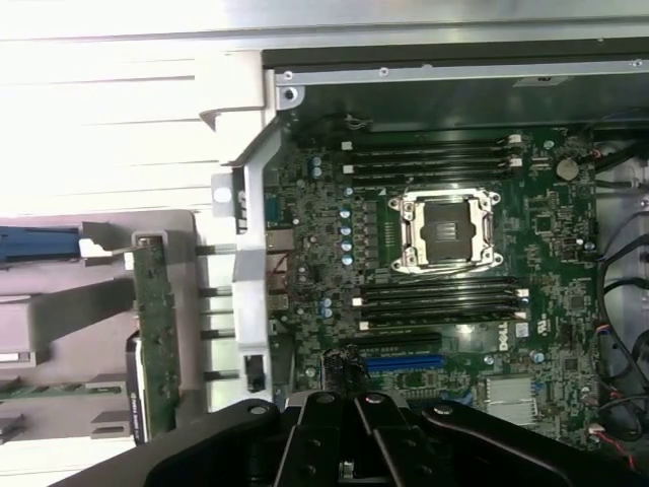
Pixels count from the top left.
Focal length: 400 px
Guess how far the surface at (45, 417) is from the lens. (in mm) 367 mm
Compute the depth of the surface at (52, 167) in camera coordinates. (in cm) 36.9 cm
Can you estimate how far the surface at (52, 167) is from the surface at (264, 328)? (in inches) 11.7 in
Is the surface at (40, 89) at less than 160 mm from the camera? No
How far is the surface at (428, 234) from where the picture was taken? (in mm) 358 mm
